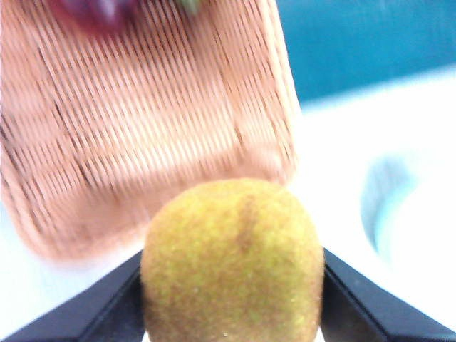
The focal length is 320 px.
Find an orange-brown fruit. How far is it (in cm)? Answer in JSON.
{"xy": [232, 263], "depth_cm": 8.0}
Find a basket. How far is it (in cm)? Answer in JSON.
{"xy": [142, 135], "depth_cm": 26.2}
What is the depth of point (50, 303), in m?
0.267
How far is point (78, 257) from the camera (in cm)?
21.1
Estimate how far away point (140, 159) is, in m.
0.264
